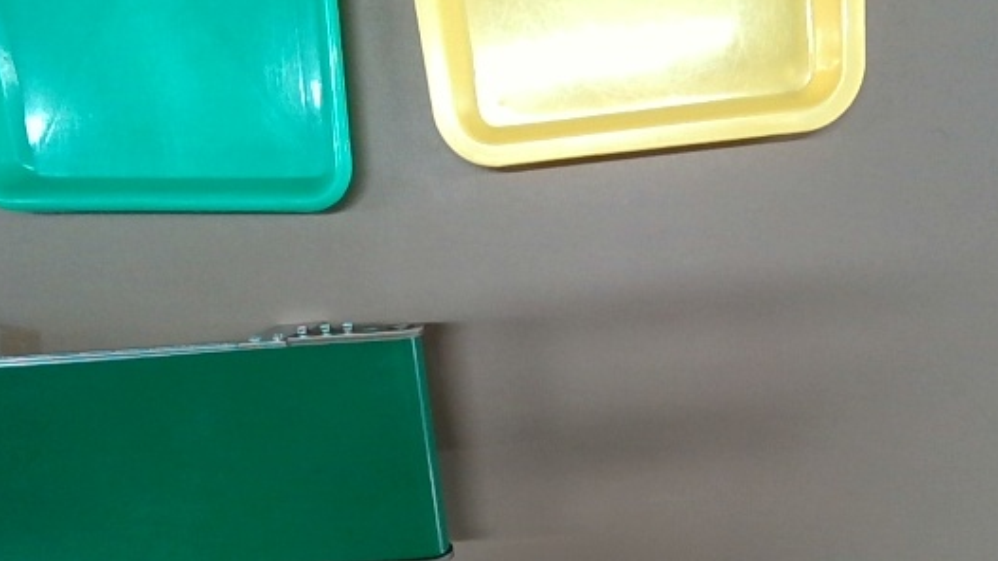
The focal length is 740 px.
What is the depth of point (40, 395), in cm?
46.0
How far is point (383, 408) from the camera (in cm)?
46.1
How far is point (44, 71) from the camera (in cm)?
47.3
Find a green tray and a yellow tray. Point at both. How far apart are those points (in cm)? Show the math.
Green tray: at (167, 55), depth ≈ 46.9 cm
Yellow tray: at (580, 38), depth ≈ 46.3 cm
Difference in the image plane ≈ 26.7 cm
Depth difference = 46.9 − 46.3 = 0.6 cm
Total distance = √(difference in the image plane² + depth difference²) = √(26.7² + 0.6²) = 26.7 cm
